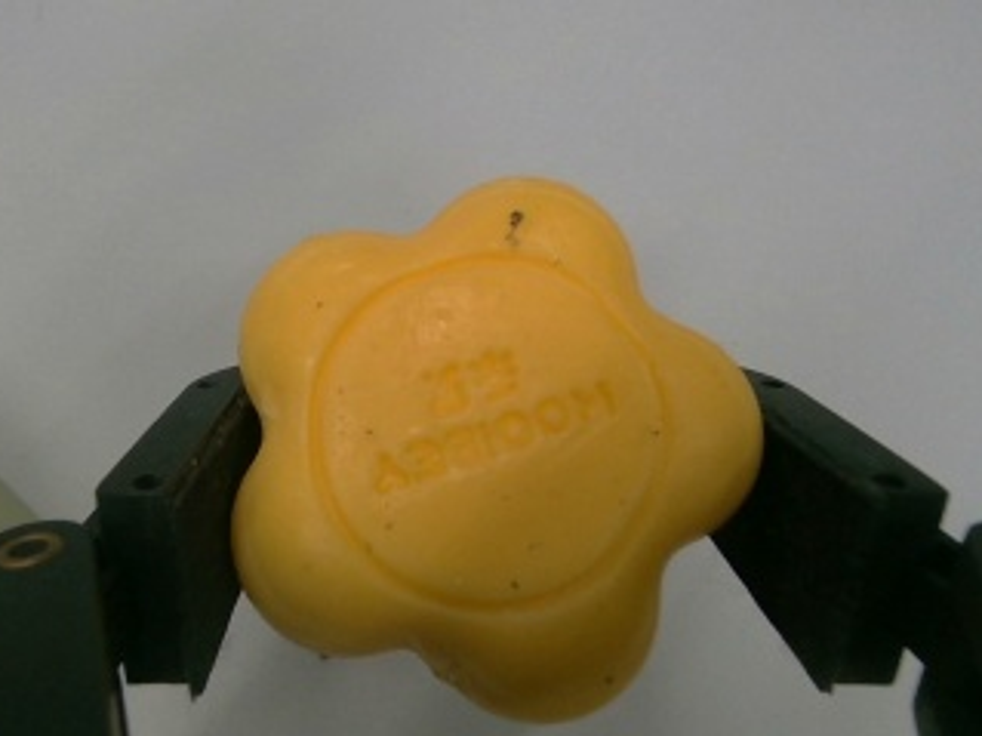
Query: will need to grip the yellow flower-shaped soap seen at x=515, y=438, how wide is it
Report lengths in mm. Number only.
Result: 58
